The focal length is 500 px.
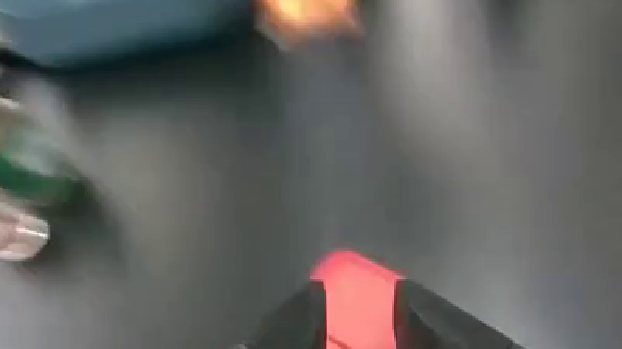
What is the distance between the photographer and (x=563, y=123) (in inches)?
12.68

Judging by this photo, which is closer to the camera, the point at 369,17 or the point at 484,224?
the point at 484,224

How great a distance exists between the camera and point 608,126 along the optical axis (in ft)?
1.028

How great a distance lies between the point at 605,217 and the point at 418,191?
0.349ft

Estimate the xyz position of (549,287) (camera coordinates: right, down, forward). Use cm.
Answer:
(12.9, 6.1, 26.5)

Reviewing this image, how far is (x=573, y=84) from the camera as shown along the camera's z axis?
340 millimetres

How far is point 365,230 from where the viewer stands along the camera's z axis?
0.310 meters

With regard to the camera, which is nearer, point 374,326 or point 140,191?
point 374,326

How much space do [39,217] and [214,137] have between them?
0.482 ft

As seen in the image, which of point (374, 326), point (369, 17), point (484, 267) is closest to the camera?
point (374, 326)

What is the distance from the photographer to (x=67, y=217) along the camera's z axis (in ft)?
1.228

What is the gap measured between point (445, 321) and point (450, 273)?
0.211 metres

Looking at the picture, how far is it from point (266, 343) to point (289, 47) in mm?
374

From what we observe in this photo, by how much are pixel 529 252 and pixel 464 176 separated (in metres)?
0.062

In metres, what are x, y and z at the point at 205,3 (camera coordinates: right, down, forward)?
(-0.091, -0.147, 0.448)

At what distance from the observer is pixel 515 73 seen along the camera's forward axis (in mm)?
357

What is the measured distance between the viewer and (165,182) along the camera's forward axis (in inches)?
14.67

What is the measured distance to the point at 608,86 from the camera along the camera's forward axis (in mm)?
332

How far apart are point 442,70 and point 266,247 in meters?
0.183

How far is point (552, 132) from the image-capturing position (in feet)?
1.047

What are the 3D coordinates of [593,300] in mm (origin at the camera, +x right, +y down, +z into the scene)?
(148, 66, 256)

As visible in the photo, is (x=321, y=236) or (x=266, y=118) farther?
(x=266, y=118)

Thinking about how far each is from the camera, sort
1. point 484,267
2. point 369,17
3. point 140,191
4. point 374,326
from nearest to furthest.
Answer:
1. point 374,326
2. point 484,267
3. point 140,191
4. point 369,17
